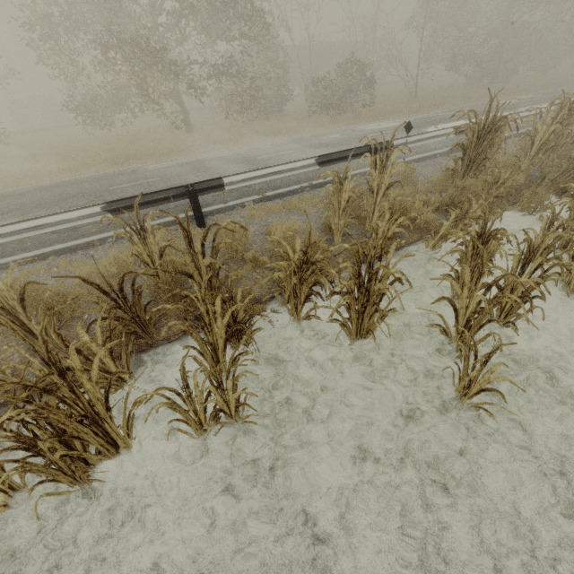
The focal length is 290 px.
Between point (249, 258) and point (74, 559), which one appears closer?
point (74, 559)

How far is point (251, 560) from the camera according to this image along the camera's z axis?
239cm

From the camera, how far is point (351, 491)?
274 cm

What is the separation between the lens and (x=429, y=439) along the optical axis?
306cm

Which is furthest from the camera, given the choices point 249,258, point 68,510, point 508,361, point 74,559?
point 249,258

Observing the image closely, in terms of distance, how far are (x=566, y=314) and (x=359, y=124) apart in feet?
50.6

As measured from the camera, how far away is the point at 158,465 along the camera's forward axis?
3047 mm

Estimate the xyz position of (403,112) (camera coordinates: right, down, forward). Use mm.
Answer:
(7525, -11302, 18594)

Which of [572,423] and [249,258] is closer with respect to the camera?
[572,423]

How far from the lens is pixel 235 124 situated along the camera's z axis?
774 inches

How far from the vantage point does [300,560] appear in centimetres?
237

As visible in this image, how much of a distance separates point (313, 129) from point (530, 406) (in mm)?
16956

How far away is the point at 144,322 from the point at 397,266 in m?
4.32

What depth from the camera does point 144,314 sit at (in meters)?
3.55

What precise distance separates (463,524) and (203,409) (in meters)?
2.54

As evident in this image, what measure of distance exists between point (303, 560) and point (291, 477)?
621 millimetres

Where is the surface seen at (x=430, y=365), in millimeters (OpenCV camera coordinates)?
(1912, 1042, 3812)

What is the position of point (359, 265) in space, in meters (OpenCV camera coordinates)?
(0.82, -0.24, 3.24)

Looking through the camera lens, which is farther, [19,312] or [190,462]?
[19,312]

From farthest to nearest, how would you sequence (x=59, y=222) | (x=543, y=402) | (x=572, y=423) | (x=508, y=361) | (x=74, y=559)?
(x=59, y=222) > (x=508, y=361) > (x=543, y=402) > (x=572, y=423) > (x=74, y=559)

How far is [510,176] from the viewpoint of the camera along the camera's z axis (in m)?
5.39

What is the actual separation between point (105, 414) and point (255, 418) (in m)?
1.56

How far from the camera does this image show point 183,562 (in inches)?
95.0
